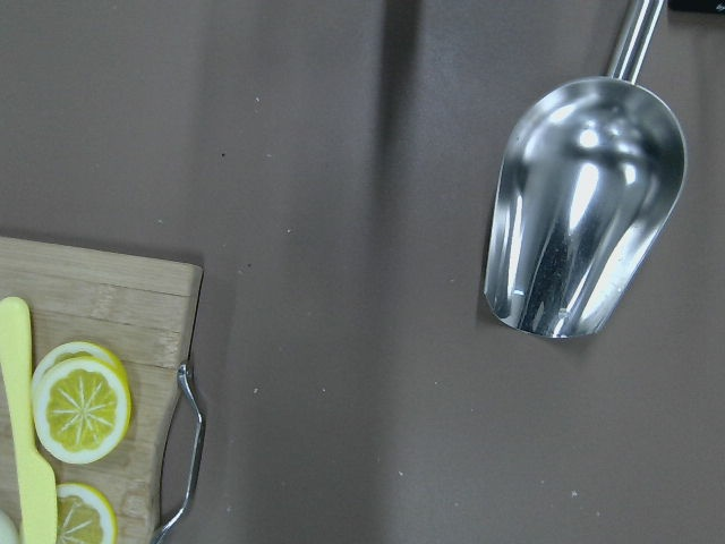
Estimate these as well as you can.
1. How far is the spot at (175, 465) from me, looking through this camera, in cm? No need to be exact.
About 33 cm
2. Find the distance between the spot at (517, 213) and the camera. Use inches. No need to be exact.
About 12 in
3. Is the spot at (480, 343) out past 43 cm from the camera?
No
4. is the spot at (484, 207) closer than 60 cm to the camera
Yes
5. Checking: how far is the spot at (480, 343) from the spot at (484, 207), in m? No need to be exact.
About 0.09 m
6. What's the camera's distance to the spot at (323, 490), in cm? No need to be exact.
About 32 cm
